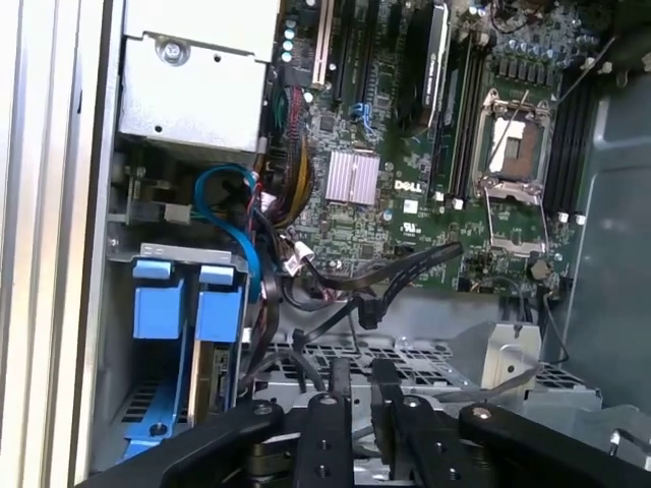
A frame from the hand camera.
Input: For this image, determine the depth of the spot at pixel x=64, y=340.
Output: 18.0 cm.
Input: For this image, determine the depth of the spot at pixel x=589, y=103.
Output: 38.8 cm.
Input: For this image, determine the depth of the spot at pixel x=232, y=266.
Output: 20.7 cm.
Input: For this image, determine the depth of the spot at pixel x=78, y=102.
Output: 17.1 cm.
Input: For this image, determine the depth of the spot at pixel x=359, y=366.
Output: 32.5 cm.
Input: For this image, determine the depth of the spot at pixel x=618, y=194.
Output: 37.3 cm.
